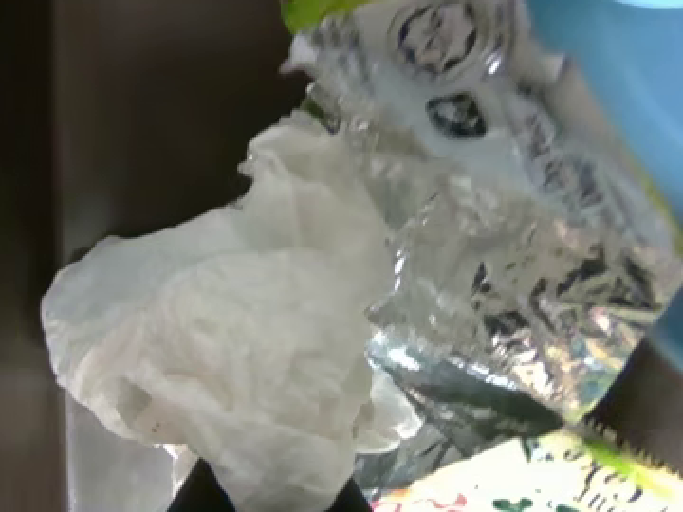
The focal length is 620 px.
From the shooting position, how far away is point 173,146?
115mm

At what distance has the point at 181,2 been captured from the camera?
0.362ft

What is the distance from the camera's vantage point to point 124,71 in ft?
0.364

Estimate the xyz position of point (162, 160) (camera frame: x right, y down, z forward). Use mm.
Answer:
(-35, -18, 115)

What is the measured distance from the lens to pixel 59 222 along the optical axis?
11.4 cm

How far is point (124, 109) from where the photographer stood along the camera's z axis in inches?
4.41

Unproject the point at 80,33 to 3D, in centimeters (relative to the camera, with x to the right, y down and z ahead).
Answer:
(-4.9, -4.2, 10.9)

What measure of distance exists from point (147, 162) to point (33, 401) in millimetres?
53

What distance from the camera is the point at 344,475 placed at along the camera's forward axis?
73 mm

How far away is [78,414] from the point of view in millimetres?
121

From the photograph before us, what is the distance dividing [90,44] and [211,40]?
23 mm

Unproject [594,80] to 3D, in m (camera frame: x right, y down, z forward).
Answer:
(0.047, -0.033, 0.120)

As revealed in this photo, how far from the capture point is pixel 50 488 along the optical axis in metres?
0.122

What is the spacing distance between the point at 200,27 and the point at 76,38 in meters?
0.023

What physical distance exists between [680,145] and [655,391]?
5.1 centimetres

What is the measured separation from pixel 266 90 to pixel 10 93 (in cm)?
4.9

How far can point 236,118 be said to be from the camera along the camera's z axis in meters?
0.115
